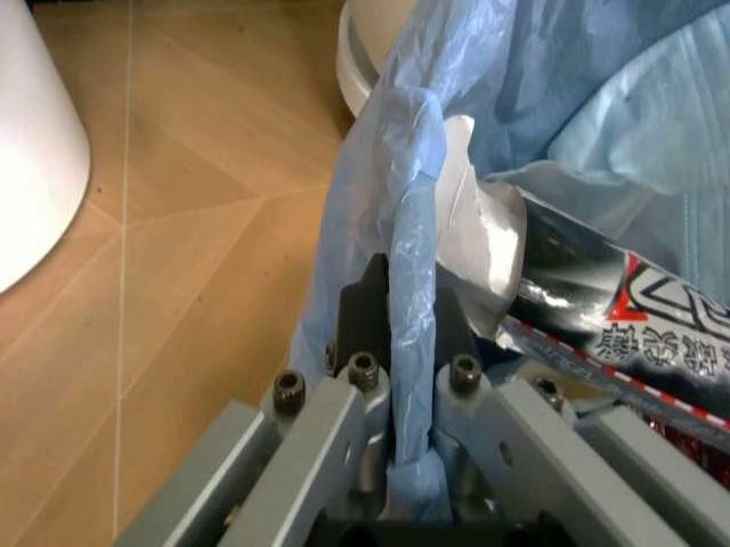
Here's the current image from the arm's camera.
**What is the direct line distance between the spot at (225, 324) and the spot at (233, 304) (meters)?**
0.023 m

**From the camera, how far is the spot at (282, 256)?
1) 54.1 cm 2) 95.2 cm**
1) 54.1 cm

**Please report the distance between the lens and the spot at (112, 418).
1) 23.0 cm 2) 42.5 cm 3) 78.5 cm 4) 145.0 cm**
2) 42.5 cm

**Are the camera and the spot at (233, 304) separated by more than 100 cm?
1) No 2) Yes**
1) No

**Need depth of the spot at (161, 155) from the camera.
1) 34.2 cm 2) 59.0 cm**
2) 59.0 cm

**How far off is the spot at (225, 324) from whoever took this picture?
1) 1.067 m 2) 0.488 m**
2) 0.488 m

